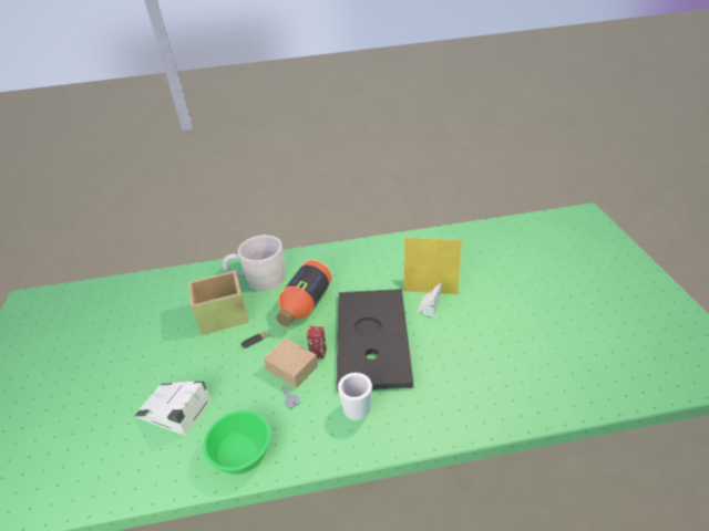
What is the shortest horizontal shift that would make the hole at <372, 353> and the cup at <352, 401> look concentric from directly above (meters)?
about 0.100 metres
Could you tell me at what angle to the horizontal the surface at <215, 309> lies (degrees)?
about 90°
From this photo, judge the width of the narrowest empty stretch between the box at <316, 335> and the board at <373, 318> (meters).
about 0.019 metres
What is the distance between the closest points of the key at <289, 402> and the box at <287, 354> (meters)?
about 0.009 metres
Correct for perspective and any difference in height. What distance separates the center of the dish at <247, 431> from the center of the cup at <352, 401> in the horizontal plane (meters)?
about 0.178 metres
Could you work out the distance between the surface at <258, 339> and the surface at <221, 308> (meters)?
about 0.085 metres
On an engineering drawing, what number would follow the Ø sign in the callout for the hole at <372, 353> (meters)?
about 0.023 metres
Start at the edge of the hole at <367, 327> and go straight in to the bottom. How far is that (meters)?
about 0.007 metres
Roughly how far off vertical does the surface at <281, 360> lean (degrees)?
about 89°
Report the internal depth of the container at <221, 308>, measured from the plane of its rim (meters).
about 0.066 metres
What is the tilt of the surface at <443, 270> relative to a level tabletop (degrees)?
about 77°
